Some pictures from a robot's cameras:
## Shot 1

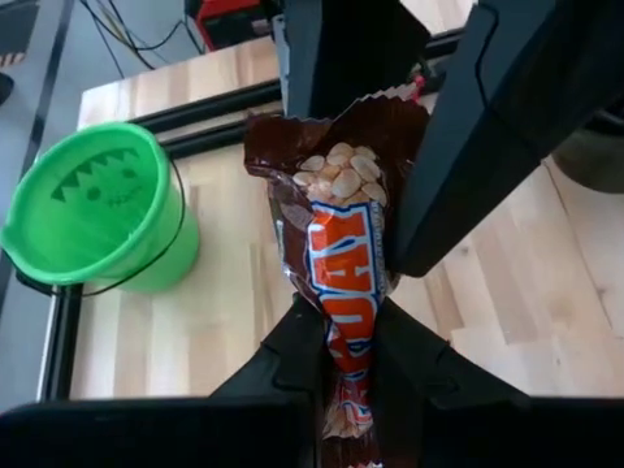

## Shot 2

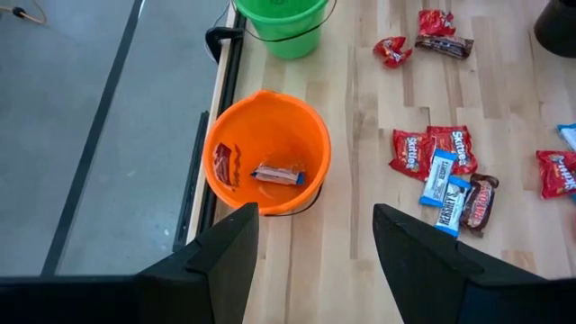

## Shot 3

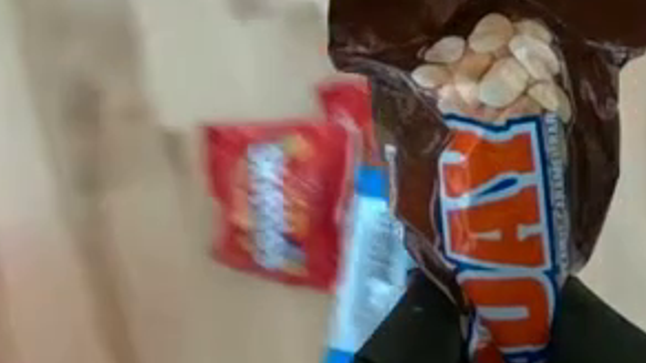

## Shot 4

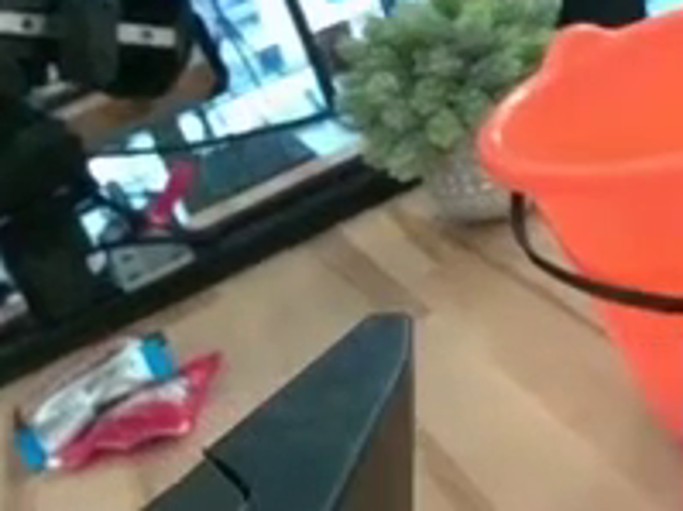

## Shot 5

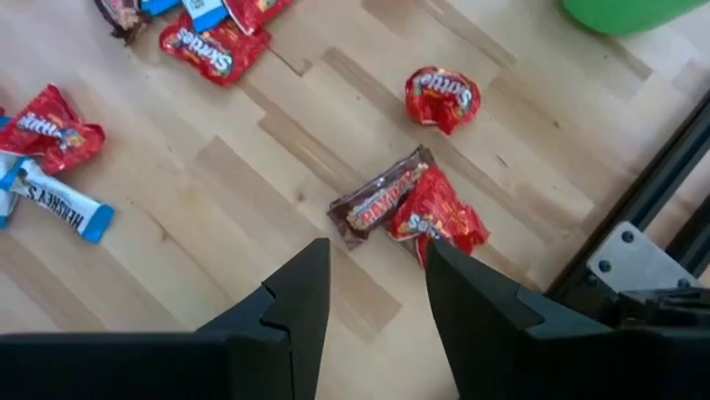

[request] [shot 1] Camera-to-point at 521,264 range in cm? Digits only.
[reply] 40.4
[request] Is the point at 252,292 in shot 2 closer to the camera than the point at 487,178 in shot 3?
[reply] no
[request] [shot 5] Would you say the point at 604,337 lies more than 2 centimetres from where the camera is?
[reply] yes
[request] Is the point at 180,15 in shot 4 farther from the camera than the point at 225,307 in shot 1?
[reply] yes
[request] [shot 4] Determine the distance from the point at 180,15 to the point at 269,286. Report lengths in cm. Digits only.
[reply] 18.9
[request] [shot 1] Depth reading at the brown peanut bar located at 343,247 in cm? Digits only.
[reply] 8.2
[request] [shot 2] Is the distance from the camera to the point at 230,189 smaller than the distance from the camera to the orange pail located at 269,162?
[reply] yes
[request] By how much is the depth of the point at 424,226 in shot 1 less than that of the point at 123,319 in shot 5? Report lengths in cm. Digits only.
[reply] 21.6
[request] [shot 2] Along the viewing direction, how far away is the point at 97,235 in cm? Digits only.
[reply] 143.3
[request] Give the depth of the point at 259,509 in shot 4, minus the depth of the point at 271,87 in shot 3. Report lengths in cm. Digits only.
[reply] -28.0
